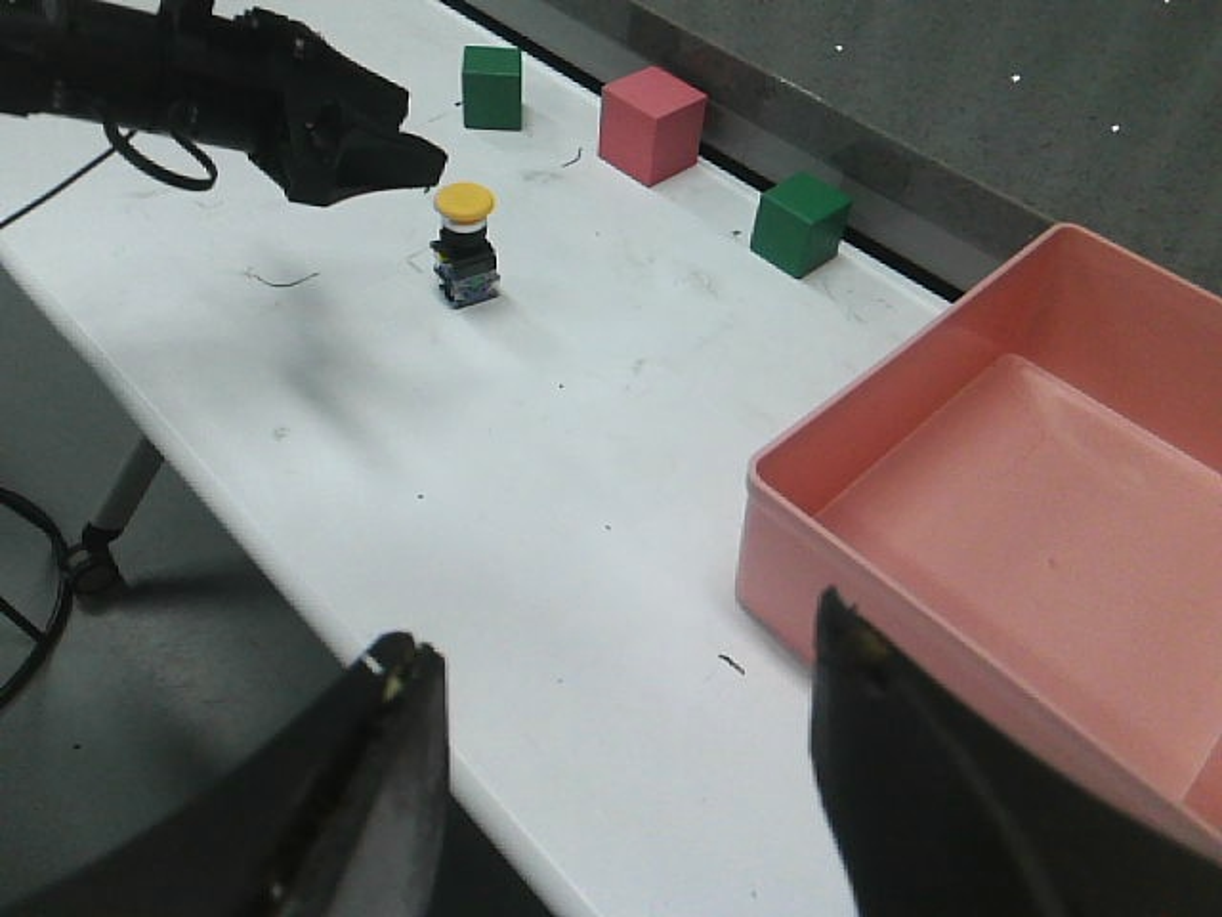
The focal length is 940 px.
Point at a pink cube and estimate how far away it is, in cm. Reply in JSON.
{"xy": [652, 123], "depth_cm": 71.1}
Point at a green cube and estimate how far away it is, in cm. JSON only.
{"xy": [804, 211], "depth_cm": 66.0}
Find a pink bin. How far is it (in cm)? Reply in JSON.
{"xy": [1007, 495], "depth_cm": 55.8}
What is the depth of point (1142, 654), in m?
0.496
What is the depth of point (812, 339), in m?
0.645
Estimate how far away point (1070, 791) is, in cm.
7.5
